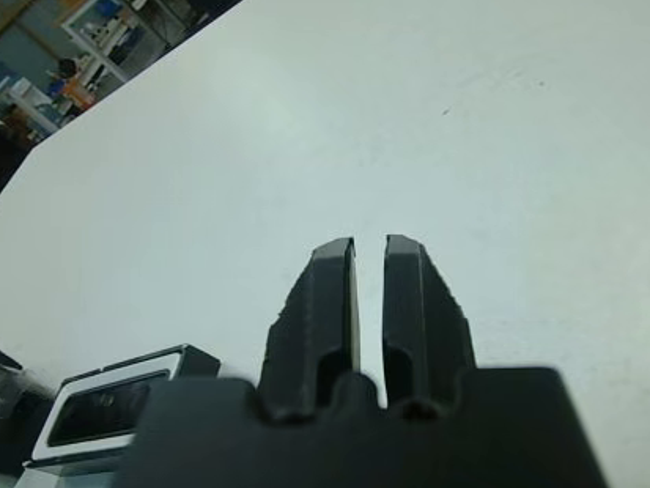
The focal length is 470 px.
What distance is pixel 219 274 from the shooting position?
0.29 meters

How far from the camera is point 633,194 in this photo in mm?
152

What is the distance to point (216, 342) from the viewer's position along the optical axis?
0.820 ft

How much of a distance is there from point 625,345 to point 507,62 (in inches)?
6.44

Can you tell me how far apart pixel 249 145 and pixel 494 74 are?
7.62 inches

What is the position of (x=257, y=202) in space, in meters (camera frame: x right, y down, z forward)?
(-0.043, -0.027, 0.309)

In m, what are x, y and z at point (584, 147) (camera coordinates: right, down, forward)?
(0.102, -0.038, 0.176)

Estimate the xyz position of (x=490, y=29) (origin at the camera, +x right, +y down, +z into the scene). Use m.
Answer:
(0.093, -0.121, 0.262)

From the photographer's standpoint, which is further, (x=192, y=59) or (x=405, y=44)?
(x=192, y=59)

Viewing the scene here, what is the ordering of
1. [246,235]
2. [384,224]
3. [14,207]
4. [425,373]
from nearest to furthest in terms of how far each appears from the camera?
[425,373]
[384,224]
[246,235]
[14,207]

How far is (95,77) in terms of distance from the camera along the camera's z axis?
4614mm

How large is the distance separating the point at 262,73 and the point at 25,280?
0.32m

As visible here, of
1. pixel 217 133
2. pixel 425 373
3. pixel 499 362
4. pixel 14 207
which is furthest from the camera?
pixel 14 207

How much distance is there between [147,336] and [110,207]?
227mm

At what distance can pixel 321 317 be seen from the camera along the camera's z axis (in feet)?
0.29

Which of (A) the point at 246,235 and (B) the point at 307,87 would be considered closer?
(A) the point at 246,235

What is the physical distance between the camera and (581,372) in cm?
13.0

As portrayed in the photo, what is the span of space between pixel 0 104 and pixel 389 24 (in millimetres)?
3727

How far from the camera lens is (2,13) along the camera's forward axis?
4.71 meters

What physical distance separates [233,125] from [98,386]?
0.24 m

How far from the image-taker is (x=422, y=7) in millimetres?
325

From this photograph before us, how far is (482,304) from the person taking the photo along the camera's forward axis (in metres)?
0.16

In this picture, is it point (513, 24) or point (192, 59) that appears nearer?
point (513, 24)
